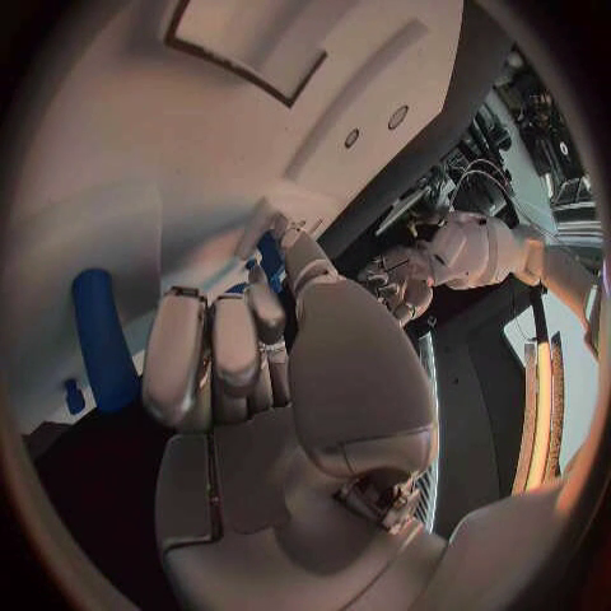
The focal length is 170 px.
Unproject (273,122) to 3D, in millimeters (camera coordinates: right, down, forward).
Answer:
(-13, -66, 60)

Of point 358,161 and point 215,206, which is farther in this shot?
point 358,161

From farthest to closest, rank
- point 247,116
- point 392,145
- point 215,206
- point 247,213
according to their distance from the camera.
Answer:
point 392,145 > point 247,213 > point 215,206 > point 247,116

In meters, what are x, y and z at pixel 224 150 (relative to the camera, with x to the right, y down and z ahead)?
(-0.033, -0.052, 0.058)

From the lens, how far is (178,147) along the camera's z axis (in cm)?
4.2

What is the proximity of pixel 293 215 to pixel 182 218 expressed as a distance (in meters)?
0.092

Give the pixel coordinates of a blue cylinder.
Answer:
[102,336]

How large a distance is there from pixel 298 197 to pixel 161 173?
0.099 metres

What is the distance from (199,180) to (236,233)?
5.2cm

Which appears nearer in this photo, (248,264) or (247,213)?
(247,213)

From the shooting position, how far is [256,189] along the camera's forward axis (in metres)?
0.091

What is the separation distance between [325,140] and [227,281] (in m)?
0.135

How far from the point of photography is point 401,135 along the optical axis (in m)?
0.122

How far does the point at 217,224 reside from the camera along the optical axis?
9.1 centimetres

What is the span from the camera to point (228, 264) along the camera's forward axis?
138mm

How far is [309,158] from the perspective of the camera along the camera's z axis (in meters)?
0.089

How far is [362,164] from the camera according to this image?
136mm

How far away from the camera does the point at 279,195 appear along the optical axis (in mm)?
108
